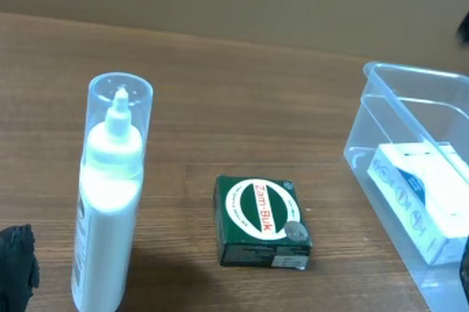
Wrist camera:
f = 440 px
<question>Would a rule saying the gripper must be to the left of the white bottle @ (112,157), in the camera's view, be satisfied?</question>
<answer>no</answer>
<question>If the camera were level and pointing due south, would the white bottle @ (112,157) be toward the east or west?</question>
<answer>east</answer>
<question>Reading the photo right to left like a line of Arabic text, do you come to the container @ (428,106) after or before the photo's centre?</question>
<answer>before</answer>
